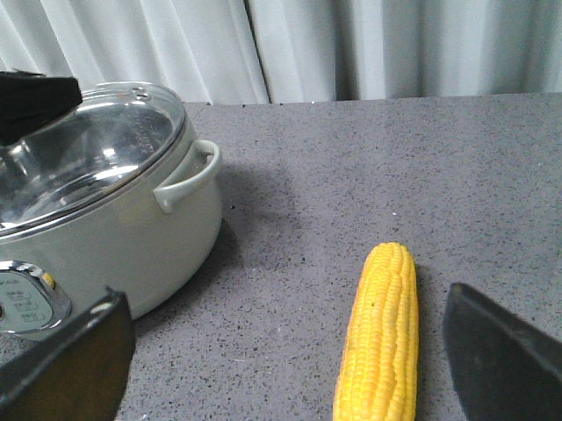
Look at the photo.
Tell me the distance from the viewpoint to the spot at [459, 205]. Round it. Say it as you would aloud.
seventeen inches
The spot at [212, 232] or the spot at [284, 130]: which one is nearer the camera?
the spot at [212, 232]
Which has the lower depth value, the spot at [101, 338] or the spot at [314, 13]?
the spot at [101, 338]
